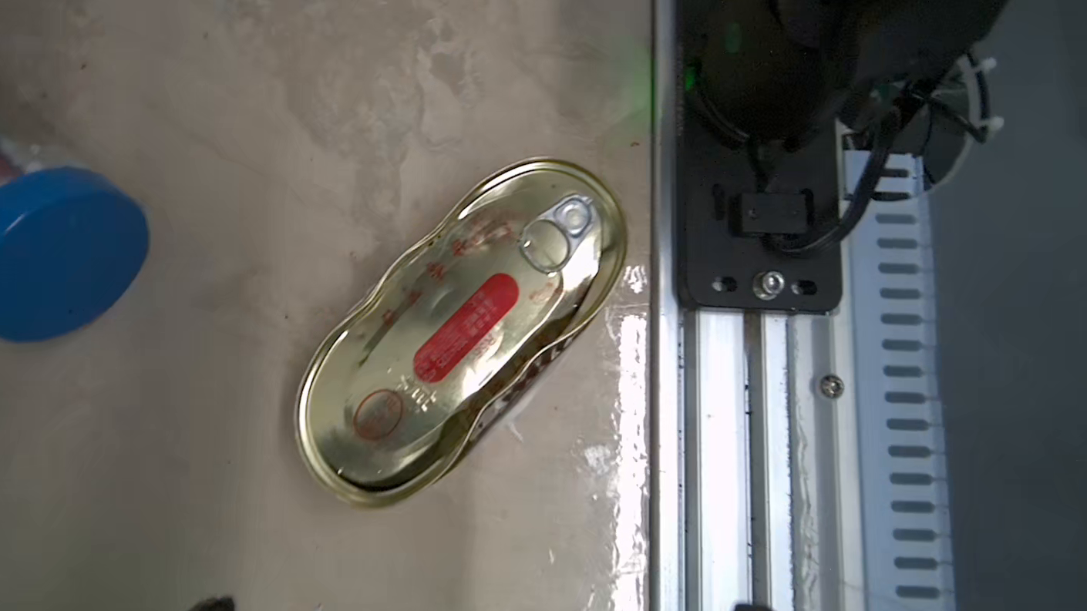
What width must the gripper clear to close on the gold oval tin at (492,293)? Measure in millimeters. 66 mm
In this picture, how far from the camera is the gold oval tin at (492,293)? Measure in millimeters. 194 mm
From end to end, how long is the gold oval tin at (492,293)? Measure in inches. 5.7 in
